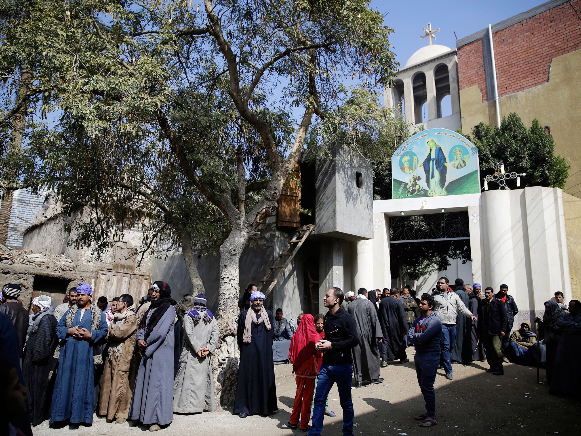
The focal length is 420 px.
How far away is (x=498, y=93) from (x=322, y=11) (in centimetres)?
1884

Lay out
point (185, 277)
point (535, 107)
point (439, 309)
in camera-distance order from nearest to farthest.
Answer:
1. point (439, 309)
2. point (185, 277)
3. point (535, 107)

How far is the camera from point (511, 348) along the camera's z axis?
10.1 m

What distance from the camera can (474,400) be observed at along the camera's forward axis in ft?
22.4

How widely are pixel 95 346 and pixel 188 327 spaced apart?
1.24m

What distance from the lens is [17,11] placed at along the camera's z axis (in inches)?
368

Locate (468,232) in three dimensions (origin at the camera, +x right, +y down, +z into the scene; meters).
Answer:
(6.46, 0.54, 15.21)

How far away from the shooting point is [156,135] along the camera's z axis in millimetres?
9602

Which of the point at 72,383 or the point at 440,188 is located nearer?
the point at 72,383

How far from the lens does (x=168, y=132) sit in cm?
939

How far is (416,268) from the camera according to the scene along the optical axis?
25672 millimetres

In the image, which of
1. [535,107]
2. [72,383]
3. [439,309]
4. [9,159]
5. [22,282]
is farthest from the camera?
[535,107]

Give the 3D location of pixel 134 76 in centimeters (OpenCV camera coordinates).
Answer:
(-339, -309, 915)

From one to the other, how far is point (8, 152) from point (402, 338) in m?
10.5

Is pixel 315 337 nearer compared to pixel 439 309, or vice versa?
pixel 315 337

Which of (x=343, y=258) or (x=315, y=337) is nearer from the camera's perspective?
(x=315, y=337)

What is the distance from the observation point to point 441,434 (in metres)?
5.31

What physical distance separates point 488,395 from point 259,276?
810 cm

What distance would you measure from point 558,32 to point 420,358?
78.4ft

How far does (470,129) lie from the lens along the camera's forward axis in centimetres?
2556

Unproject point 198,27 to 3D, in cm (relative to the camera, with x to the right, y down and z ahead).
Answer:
(-228, -472, 1037)

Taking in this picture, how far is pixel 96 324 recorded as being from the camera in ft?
18.6

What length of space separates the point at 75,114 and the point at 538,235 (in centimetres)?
1370
